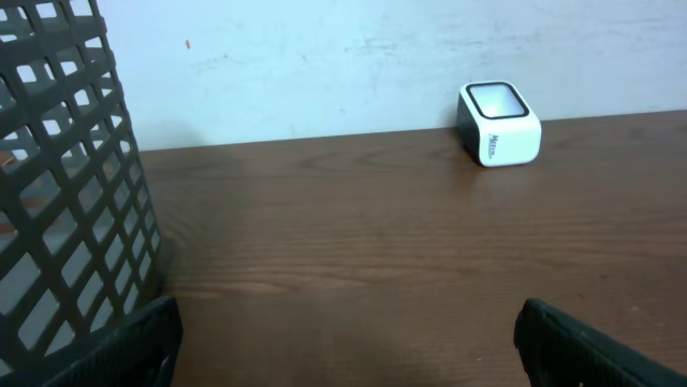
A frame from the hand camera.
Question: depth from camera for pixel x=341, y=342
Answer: It's 10.7 in away.

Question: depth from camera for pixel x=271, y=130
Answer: It's 23.7 in away.

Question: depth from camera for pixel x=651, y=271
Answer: It's 12.4 in away.

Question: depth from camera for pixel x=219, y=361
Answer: It's 10.3 in away.

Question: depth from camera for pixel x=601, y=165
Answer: It's 18.8 in away.

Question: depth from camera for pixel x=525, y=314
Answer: It's 3.6 in away.

